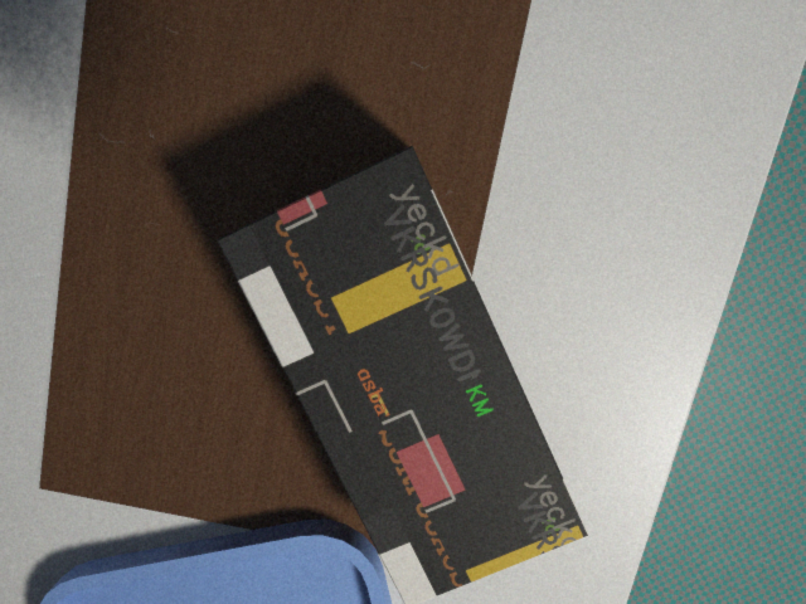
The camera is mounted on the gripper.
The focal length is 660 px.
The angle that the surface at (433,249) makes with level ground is 0 deg.
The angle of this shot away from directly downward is 11 deg.
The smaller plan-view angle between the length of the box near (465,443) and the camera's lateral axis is 65 deg.
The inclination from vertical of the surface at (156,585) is 90 deg.
